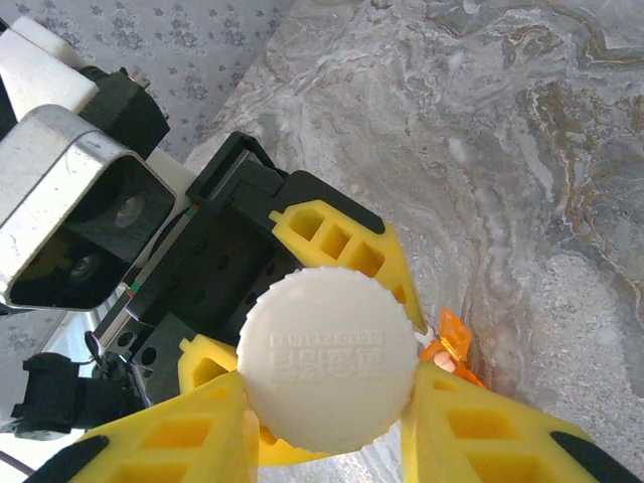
Which would the camera see as farther away: the point at (443, 16) or the point at (522, 219)?
the point at (443, 16)
Is the point at (236, 120) farther from the camera than the point at (587, 174), or is it the other way around?
the point at (236, 120)
Pick the nearer of the point at (589, 359) and the point at (370, 238).
the point at (370, 238)
Give me the range from the camera to the point at (99, 388). (in centimetres)
50.1 cm
Find the distance between the point at (587, 174) and the point at (443, 16). (in centimetres)
26.1 cm
